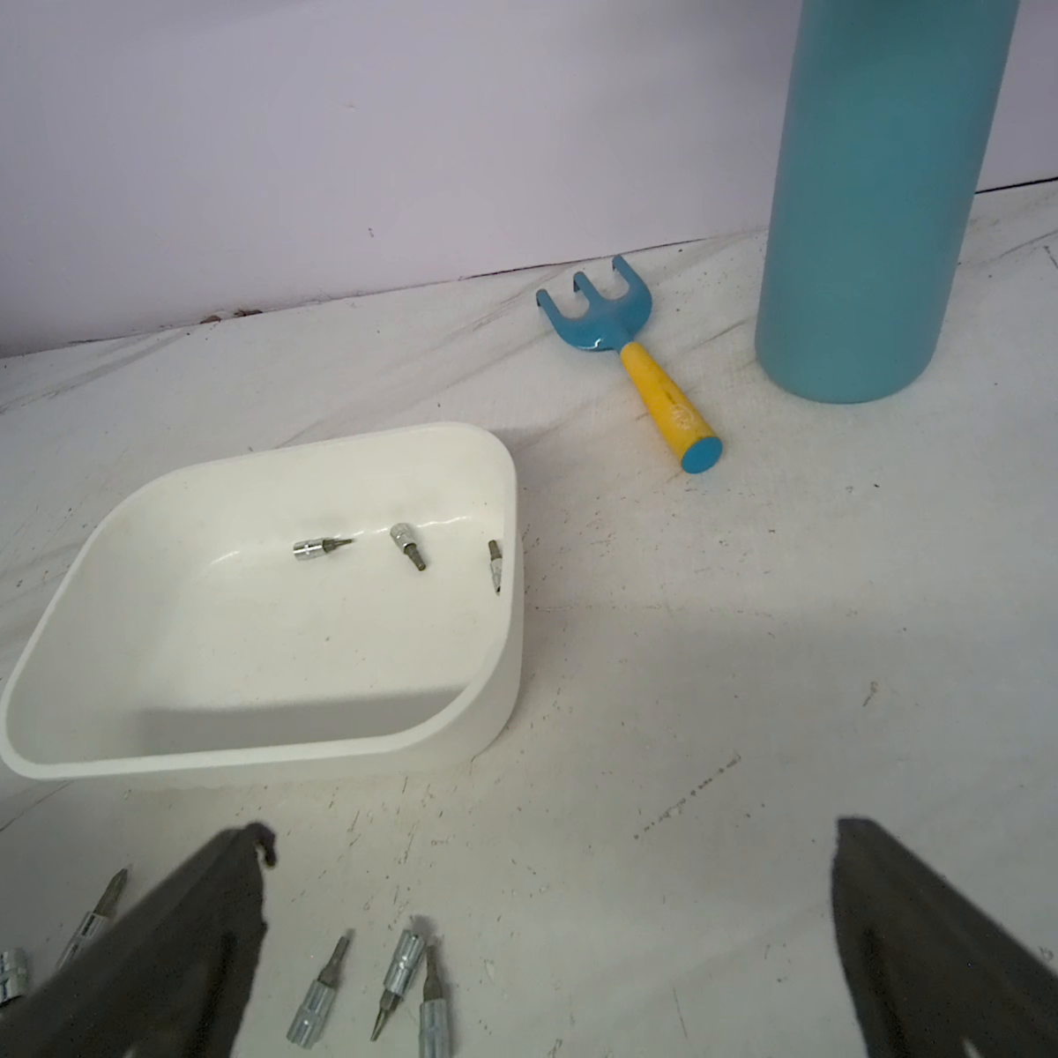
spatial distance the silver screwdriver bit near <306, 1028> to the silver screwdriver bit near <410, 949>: 4.4 centimeters
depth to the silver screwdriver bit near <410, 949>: 23.1 centimeters
